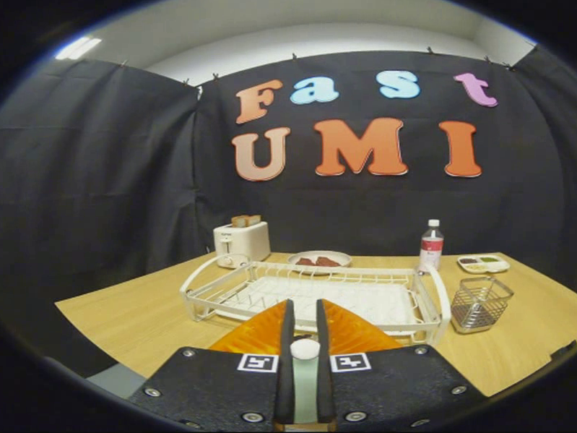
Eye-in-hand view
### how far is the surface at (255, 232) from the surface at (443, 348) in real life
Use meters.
0.631

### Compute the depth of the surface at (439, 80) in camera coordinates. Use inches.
27.4

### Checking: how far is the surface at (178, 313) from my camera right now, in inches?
16.5

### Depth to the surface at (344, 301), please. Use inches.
18.0

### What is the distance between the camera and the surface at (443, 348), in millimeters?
252

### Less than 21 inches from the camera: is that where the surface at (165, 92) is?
No.

